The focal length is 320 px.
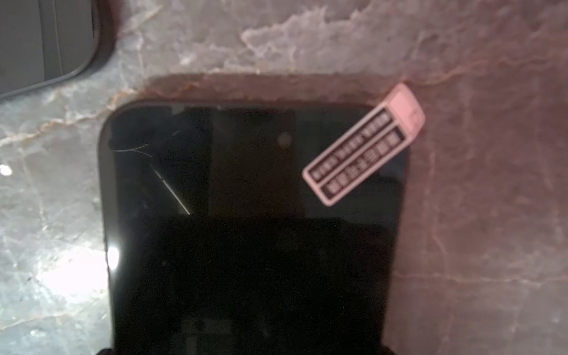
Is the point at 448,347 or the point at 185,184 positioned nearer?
the point at 185,184

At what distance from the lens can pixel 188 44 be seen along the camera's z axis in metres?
0.076

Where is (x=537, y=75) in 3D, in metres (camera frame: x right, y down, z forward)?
(0.060, -0.023, 0.088)

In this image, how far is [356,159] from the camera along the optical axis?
3.12 inches

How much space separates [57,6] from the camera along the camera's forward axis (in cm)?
7.0

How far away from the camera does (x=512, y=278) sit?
99 millimetres

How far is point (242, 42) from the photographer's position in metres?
0.077

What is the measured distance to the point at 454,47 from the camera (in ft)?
0.275

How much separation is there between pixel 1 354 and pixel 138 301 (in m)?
0.051

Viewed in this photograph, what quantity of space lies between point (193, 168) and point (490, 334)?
0.096m

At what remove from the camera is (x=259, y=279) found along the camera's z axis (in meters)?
0.082

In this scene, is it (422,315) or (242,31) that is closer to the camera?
(242,31)

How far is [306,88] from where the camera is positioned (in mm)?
81

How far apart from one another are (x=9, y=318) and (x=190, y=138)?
76 millimetres

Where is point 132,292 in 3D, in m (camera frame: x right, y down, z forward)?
(-0.040, 0.028, 0.079)

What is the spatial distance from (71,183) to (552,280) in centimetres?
13.4

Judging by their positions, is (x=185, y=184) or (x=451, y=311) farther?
(x=451, y=311)

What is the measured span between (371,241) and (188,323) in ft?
0.169

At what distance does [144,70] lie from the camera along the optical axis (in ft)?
0.247

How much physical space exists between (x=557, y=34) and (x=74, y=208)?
12.6 cm

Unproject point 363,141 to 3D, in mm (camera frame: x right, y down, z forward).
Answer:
(18, -8, 79)
